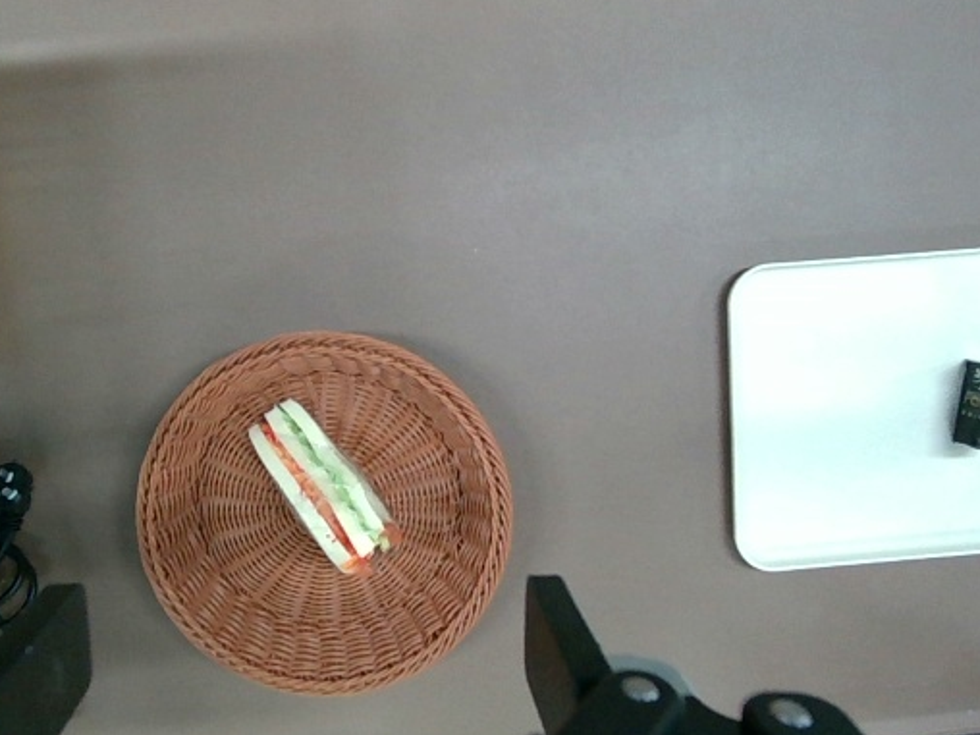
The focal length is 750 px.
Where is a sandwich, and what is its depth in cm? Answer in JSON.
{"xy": [323, 489], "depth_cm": 53.9}
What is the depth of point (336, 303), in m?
0.623
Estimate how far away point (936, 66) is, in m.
0.617
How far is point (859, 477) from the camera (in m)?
0.645
